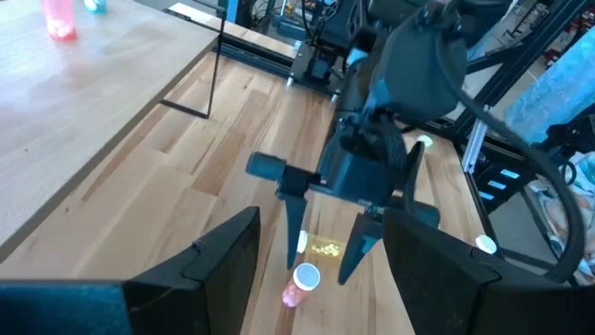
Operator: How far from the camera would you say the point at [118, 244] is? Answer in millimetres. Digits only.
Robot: 326
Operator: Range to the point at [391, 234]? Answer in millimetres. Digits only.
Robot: 98
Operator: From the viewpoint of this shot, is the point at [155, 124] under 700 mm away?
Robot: yes
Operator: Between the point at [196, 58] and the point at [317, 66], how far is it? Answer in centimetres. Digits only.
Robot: 35.8
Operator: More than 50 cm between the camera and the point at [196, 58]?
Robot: no
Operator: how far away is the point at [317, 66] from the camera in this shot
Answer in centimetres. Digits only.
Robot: 66.3
